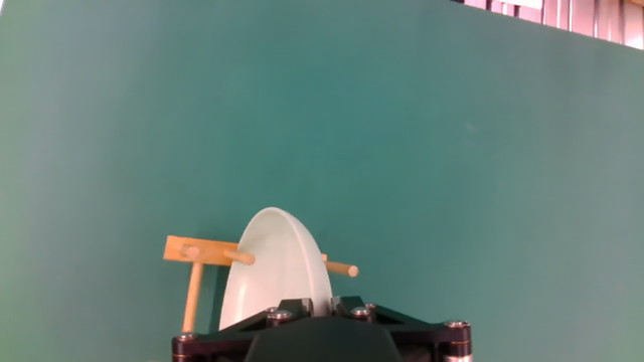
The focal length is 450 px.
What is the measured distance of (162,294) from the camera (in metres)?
0.45

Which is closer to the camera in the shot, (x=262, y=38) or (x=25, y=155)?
(x=25, y=155)

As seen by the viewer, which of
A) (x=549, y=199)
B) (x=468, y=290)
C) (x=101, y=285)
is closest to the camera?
(x=101, y=285)

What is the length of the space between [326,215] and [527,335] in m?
0.27

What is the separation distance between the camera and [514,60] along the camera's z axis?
573mm

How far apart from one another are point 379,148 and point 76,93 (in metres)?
0.32

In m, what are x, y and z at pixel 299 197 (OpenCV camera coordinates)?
(-0.029, 0.011, 0.490)

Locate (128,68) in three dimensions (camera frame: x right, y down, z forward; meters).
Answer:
(-0.202, -0.122, 0.467)

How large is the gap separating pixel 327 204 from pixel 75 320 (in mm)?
267

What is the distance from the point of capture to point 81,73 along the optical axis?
457mm

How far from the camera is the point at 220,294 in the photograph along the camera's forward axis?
0.46 m

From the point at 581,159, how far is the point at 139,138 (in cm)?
52.4

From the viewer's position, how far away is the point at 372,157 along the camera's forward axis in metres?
0.52

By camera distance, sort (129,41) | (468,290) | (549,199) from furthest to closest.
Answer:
(549,199) → (468,290) → (129,41)

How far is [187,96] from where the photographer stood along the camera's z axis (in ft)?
1.57

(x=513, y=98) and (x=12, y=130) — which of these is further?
(x=513, y=98)

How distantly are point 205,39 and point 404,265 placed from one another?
1.076ft

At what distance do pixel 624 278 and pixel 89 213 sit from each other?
62.1 cm

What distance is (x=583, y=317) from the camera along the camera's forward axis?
0.55 metres

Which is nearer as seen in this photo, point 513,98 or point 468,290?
point 468,290

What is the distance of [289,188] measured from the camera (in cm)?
48.8

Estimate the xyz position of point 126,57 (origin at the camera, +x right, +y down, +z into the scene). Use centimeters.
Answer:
(-20.5, -13.3, 46.9)

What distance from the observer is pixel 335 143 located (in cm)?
50.7
